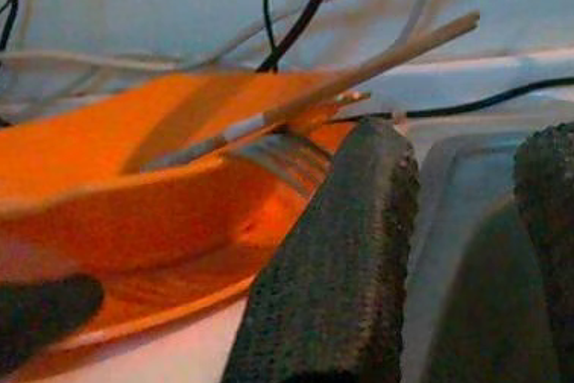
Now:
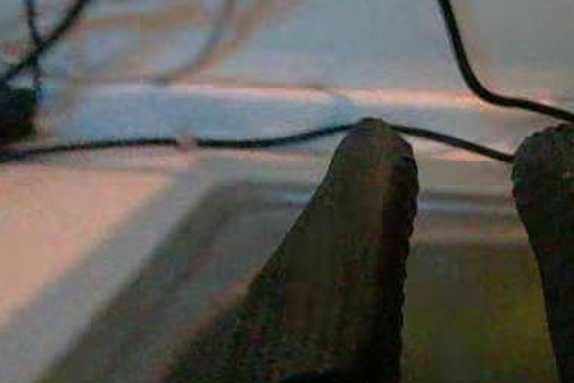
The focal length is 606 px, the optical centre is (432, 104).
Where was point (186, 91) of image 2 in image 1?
[393, 72]
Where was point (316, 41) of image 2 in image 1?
[503, 11]
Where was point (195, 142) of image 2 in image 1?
[406, 115]
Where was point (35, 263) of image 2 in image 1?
hidden
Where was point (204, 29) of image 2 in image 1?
[404, 15]
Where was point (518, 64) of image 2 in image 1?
out of view
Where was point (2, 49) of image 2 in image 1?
[245, 57]
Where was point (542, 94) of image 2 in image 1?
out of view
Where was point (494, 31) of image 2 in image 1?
out of view
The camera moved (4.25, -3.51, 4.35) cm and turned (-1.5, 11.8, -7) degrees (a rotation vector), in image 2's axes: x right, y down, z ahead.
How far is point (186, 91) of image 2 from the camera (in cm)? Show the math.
Same point in image 1: (393, 72)
Lens distortion: small
Corrected for the turn = (393, 72) rotated by (1.5, -11.8, 7) degrees = (270, 42)
Disparity in x = 270 - 186 = 84 px
Pixels from centre = 270 - 432 = -162 px
Depth = (focal length × move right - pixels from centre × move ahead) / disparity = (606 × 4.25 - (-162) × 4.35) / 84 = (2575.5 - (-704.7)) / 84 = 3280.2 / 84 = 39.0 cm
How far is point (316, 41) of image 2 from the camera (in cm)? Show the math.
Same point in image 1: (503, 11)
Lens distortion: small
Corrected for the turn = (503, 11) rotated by (1.5, -11.8, 7) degrees = (390, -3)
Disparity in x = 390 - 316 = 74 px
Pixels from centre = 390 - 432 = -42 px
Depth = (focal length × move right - pixels from centre × move ahead) / disparity = (606 × 4.25 - (-42) × 4.35) / 74 = (2575.5 - (-182.7)) / 74 = 2758.2 / 74 = 37.3 cm
